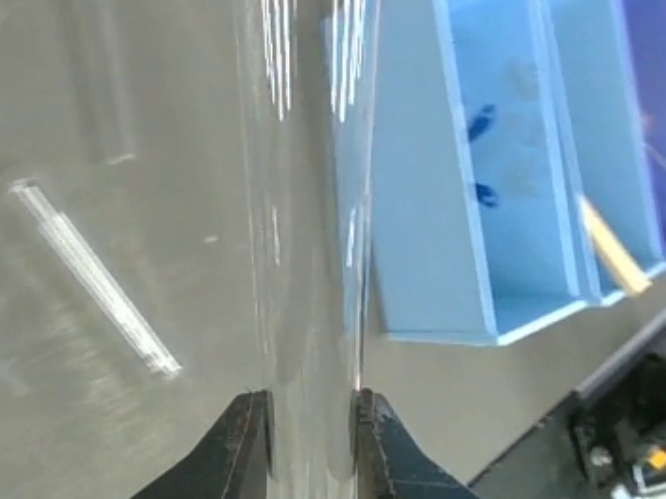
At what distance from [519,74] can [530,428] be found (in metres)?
0.23

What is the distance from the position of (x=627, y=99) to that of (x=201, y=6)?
248mm

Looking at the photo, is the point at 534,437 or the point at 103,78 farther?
the point at 534,437

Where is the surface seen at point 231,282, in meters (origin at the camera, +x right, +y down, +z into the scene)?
(-0.046, 0.015, 0.332)

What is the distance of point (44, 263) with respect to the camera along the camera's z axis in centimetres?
27.6

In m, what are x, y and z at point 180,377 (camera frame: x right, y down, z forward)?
(-0.065, 0.055, 0.311)

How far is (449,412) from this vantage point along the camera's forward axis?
42.4 cm

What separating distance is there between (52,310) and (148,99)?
0.318 feet

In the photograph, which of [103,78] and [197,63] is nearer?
[103,78]

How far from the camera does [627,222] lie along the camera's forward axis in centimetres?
45.3

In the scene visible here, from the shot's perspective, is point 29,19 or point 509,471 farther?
point 509,471

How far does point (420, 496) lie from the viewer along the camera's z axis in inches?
3.53

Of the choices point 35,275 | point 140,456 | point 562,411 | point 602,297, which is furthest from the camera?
point 562,411

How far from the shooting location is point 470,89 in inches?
15.92

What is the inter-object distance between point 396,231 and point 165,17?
14.5 cm

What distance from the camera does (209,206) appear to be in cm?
32.6

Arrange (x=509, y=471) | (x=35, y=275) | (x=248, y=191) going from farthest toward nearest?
1. (x=509, y=471)
2. (x=248, y=191)
3. (x=35, y=275)

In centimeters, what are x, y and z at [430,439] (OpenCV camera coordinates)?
(5.5, 10.7, 41.1)

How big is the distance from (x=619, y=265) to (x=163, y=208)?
0.25m

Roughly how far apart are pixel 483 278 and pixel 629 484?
29.8 cm

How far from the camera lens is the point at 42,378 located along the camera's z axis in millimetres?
271

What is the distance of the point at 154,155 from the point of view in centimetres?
31.1

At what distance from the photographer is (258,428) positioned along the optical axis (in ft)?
0.39
